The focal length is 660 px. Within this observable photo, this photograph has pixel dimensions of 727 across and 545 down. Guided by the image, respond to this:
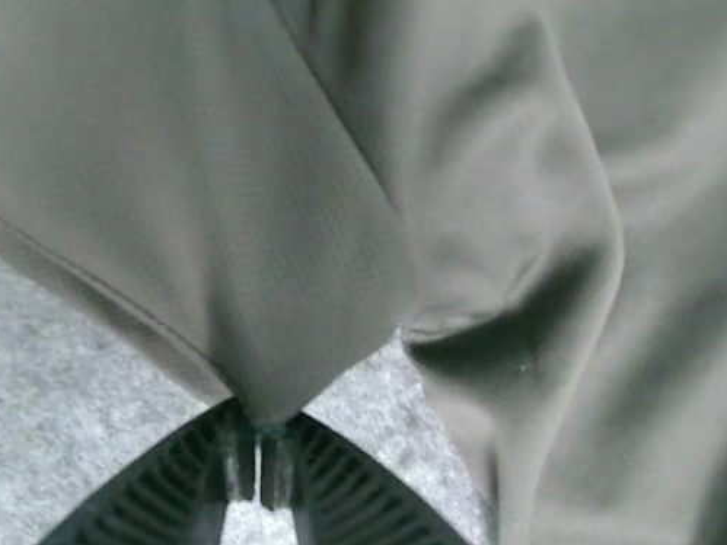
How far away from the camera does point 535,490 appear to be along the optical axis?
16.3 centimetres

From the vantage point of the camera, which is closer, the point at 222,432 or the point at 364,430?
the point at 222,432

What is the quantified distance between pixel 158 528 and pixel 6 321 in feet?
0.310

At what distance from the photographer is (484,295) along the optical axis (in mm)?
162

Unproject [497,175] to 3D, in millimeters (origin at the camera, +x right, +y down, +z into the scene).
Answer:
(31, -23, 158)

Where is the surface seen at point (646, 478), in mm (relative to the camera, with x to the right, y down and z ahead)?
(69, 51, 167)

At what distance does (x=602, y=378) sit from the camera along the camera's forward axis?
0.545 feet

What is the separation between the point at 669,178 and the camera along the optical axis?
16.4 cm

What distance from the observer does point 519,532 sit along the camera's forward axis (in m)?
0.163

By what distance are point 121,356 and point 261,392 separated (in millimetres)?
54

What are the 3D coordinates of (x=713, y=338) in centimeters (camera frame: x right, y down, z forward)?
(8.5, 1.6, 16.7)

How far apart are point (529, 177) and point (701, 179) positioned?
42mm

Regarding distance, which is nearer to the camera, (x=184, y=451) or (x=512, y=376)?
(x=184, y=451)

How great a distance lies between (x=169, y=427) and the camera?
0.168 metres

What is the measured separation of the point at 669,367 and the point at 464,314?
53 mm

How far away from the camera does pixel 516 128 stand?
0.514ft

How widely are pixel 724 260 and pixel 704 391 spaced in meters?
0.032

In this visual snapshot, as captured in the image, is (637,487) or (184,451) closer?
(184,451)

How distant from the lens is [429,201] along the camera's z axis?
0.155m

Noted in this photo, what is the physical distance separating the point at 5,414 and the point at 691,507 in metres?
0.173

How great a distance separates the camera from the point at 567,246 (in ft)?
0.528
